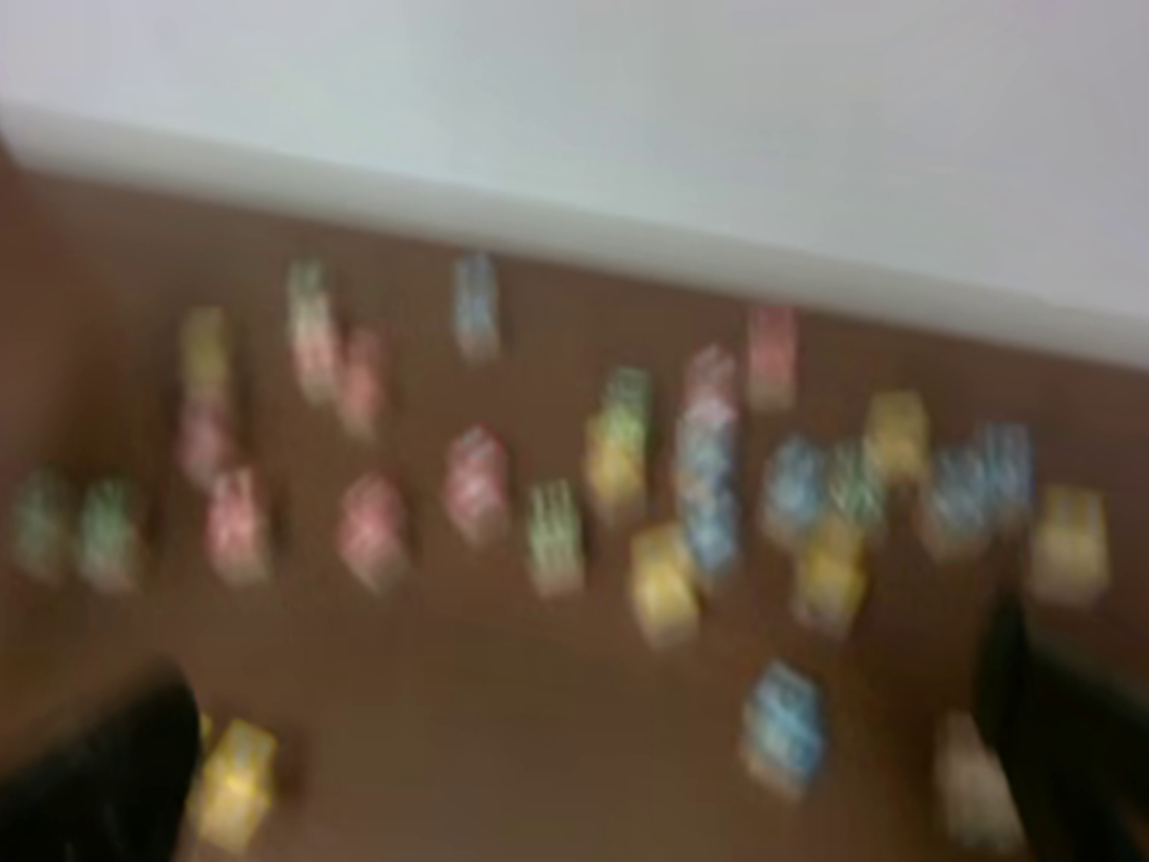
Is the gripper opening of 18 mm wide enough to fit around the yellow-faced cube @ (1068, 554)? Return JSON.
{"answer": false}

To reach the yellow-faced cube @ (1068, 554), which way would the block @ (477, 326) need to slide across the image, right or left? Return JSON.
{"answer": "right"}

The block @ (477, 326) stays where it is. Does the yellow-faced cube @ (1068, 554) need to move up or down in the image to get there? Return JSON.
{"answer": "up"}

